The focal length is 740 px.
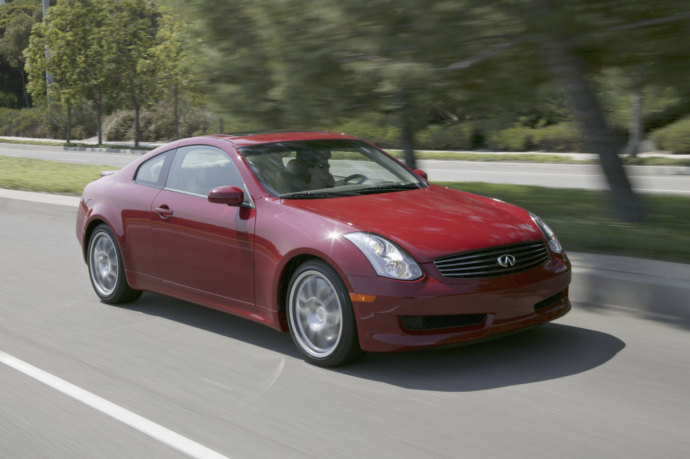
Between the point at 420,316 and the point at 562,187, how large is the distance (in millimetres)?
9933

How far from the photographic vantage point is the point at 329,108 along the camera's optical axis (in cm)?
1110

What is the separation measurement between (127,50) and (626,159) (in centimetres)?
2809

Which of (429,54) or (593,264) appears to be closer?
(593,264)

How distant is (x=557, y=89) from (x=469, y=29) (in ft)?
9.05

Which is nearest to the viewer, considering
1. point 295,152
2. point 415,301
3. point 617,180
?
point 415,301

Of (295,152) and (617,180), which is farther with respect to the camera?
(617,180)

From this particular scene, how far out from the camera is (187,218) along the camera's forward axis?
5.59 meters

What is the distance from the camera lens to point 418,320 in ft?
14.4

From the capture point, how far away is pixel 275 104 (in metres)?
11.5

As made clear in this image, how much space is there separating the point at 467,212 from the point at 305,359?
1452 mm

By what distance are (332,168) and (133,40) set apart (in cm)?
3694

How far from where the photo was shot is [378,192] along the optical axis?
5438mm

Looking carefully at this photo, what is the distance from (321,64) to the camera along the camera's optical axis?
10.2m

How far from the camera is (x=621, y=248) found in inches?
282

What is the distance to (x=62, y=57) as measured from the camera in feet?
132

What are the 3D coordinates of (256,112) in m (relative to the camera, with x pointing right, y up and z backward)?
(-1.42, 1.86, -11.81)

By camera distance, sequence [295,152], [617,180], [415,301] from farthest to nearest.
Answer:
[617,180]
[295,152]
[415,301]

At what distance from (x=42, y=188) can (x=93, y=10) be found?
2814cm

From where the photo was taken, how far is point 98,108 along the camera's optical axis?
42414mm

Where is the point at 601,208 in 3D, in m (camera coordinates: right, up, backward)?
(3.36, 0.28, -9.75)

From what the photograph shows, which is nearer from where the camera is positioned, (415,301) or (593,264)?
(415,301)

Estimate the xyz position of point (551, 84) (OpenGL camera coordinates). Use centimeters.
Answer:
(292, 206, -1051)
